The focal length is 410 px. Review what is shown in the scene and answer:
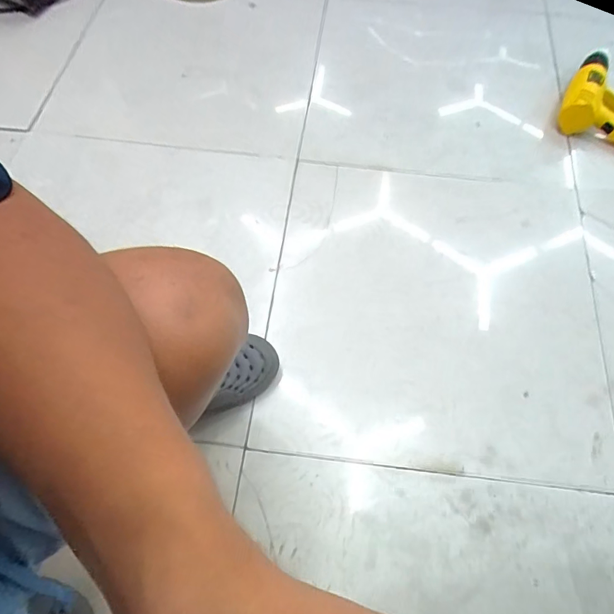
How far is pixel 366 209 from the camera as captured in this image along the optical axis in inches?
31.92

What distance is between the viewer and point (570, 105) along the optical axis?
31.84 inches

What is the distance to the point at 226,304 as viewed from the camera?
289 mm

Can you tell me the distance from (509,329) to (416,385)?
0.197 m

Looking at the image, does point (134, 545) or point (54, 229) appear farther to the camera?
point (54, 229)

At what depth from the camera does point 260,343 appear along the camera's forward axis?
0.665m

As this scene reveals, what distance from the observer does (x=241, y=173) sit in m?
0.890

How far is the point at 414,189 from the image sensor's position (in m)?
0.814

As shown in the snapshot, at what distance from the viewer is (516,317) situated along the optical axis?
2.334ft

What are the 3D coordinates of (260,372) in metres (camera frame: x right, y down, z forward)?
(-0.075, 0.106, 0.662)

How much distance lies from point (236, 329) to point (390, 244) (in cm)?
56.5

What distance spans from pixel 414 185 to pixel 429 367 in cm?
36.9

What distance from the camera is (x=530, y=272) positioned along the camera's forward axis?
2.424 ft

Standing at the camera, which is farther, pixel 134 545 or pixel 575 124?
pixel 575 124

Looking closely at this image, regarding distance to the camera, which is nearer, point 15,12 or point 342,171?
point 342,171

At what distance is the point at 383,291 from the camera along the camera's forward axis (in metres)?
0.743

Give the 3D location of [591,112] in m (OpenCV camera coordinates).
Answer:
(0.546, -0.373, 0.765)

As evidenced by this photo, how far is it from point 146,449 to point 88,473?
0.020 m

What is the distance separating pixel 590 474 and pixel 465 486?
0.196m

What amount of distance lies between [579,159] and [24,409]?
3.327ft

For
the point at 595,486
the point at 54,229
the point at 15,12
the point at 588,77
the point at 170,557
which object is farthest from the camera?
the point at 15,12

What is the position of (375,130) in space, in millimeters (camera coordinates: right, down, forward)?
(151, -389, 897)

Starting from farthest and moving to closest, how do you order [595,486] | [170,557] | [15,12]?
1. [15,12]
2. [595,486]
3. [170,557]
